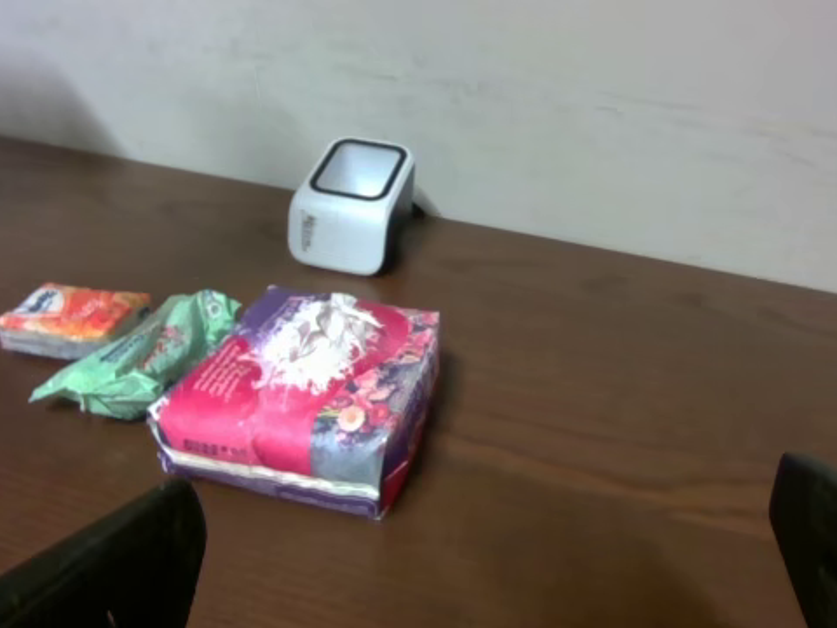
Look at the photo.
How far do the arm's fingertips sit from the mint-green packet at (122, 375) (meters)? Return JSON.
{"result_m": 0.284}
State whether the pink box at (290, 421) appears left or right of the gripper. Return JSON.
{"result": "left"}
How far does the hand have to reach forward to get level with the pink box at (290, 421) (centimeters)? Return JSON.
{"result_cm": 14.6}
